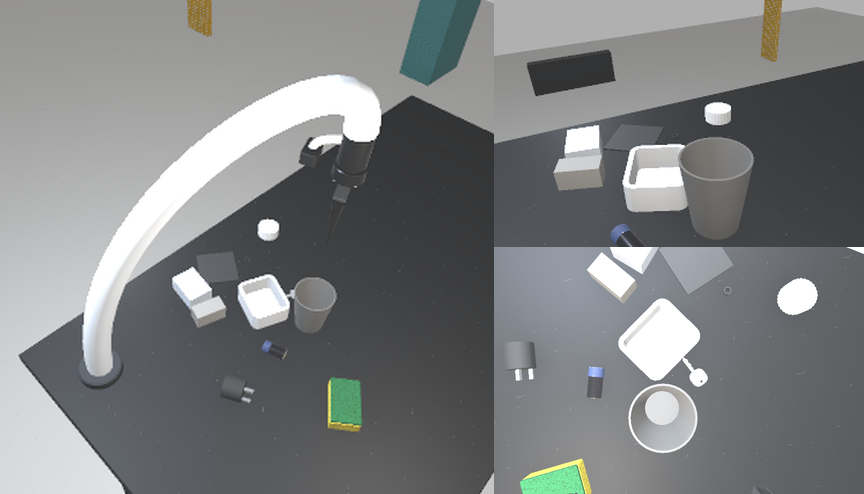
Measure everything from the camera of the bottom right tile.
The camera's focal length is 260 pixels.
left or right from the jaws to the block at <612, 278> = left
tool tip to the nut at <729, 289> = 38.8 cm
the battery at <595, 382> left/right of gripper = left
